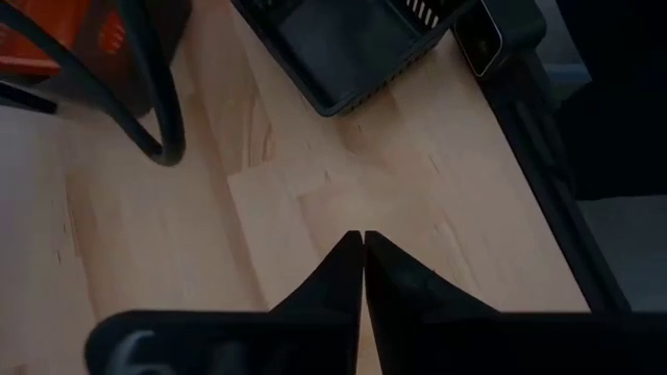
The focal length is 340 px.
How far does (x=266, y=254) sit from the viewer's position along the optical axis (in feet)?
0.801

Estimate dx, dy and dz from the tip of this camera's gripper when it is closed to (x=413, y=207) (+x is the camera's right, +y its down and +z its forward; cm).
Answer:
(4.3, -0.7, 12.2)

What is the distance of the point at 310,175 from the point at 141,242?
0.474ft

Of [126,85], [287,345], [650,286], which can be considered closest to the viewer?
[287,345]

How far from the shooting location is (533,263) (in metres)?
0.214

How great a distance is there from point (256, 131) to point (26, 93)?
20.0 cm

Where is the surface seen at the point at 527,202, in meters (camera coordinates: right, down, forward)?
(0.126, 0.008, 0.220)

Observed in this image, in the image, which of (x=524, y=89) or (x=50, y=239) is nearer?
(x=524, y=89)

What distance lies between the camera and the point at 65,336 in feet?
0.861

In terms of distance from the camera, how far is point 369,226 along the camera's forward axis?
23.5cm

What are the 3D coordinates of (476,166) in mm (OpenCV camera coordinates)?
(96, -17, 229)

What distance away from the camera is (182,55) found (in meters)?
0.282

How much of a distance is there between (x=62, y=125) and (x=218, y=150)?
0.154m

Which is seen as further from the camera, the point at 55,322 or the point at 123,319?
the point at 55,322

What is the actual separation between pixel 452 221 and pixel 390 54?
0.427ft

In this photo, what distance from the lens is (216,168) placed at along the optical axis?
0.857ft

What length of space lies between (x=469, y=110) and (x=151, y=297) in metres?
0.272

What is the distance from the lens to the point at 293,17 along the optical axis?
26.9 centimetres

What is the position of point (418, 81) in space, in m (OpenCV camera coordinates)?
(0.060, -0.079, 0.244)

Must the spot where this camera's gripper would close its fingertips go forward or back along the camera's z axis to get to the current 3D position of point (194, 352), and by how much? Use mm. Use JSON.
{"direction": "back", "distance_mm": 75}

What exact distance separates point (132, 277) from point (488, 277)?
0.260m

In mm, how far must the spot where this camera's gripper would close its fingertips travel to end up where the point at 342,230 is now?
128

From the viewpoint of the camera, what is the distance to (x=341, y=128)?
0.249 m

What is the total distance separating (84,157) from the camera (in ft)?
0.932

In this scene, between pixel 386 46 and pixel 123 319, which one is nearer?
pixel 123 319

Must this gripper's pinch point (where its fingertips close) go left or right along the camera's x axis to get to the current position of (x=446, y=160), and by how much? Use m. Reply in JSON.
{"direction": "right", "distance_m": 0.066}

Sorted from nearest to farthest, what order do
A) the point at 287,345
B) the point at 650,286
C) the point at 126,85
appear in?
1. the point at 287,345
2. the point at 650,286
3. the point at 126,85
